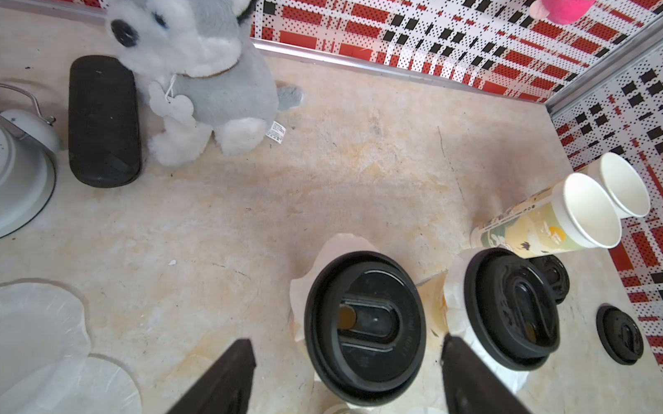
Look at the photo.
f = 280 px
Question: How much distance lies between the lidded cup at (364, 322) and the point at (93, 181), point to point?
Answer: 31.7 cm

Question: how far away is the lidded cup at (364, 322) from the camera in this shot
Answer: 18.1 cm

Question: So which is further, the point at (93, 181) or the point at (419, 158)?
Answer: the point at (419, 158)

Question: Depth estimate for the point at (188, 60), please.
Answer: 24.5 cm

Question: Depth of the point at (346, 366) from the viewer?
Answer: 16.4 cm

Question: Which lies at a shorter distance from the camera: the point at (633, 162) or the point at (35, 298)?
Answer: the point at (35, 298)

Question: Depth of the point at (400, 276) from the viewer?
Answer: 19.3 cm

